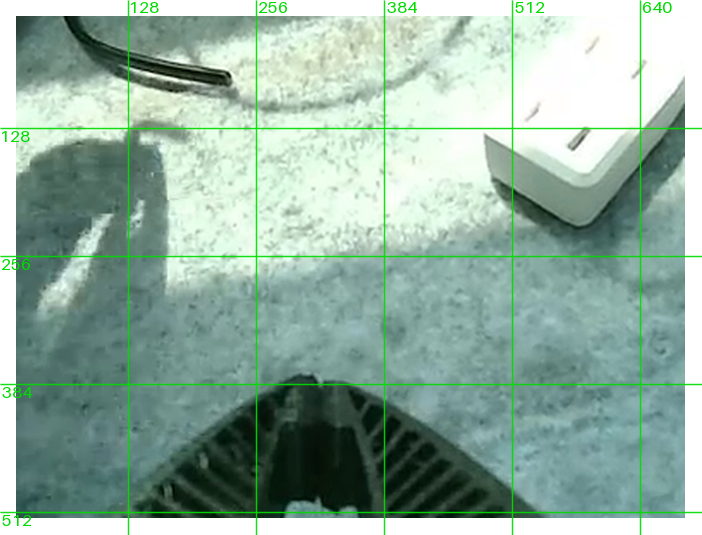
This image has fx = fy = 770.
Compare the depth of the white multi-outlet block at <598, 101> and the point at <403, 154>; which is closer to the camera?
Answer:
white multi-outlet block at <598, 101>
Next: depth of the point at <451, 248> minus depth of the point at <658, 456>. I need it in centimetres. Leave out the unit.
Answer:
3.3
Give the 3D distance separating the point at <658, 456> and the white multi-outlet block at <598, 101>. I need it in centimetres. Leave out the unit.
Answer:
7.4
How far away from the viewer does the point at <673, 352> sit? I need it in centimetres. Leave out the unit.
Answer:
15.3
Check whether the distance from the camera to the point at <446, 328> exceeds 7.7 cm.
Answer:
yep
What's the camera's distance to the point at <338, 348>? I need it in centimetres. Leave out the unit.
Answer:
17.4
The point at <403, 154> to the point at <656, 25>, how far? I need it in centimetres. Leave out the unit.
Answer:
6.5
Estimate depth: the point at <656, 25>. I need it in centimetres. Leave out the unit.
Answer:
16.9
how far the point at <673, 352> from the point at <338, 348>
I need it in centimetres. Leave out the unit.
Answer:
7.1
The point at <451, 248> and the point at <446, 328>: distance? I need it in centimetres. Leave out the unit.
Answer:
2.0
